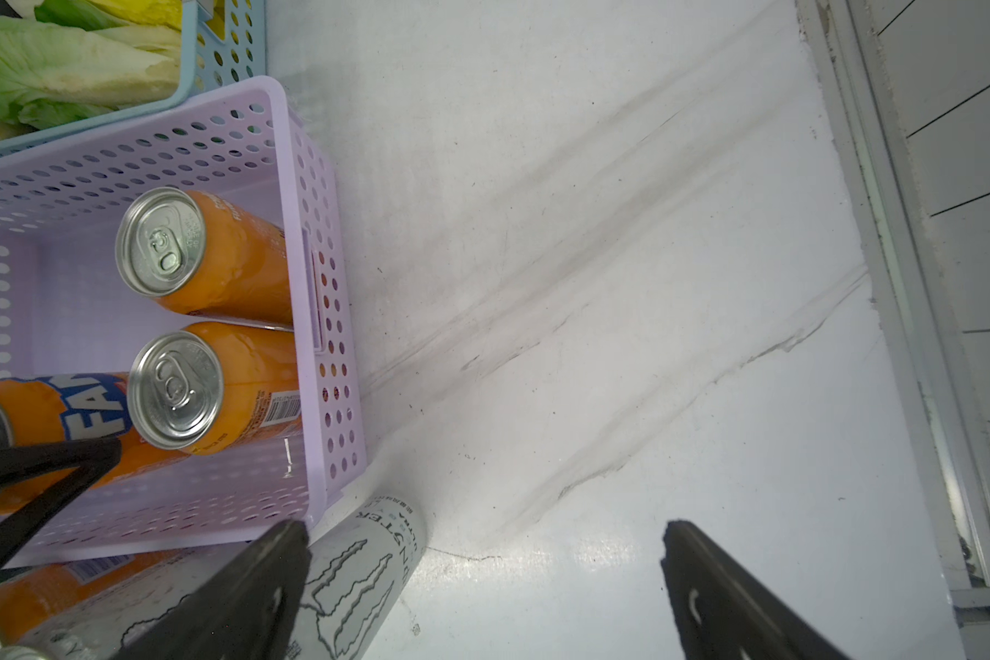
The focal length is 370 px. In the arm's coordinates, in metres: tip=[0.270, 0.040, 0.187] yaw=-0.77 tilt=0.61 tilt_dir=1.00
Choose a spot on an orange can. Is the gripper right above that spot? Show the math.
Orange can: pixel (200, 255)
Going straight down, the gripper lands at: (522, 440)
Gap right in the picture ~ -0.156 m
Gap up in the picture ~ 0.096 m
Picture right, in the arm's axes = (cos(yaw), sin(yaw)) = (cos(-0.77), sin(-0.77)) = (0.718, -0.696)
Picture up, in the arm's axes = (-sin(yaw), cos(yaw)) = (0.696, 0.718)
Move = gap right * picture right + gap up * picture up = -0.156 * (0.718, -0.696) + 0.096 * (0.696, 0.718) = (-0.045, 0.178) m
New position = tip + move = (0.270, 0.040) + (-0.045, 0.178) = (0.225, 0.218) m
Distance to move = sqrt((-0.045)**2 + 0.178**2) = 0.184 m
Lined up (within 0.02 m)? 0.184 >= 0.02, so no
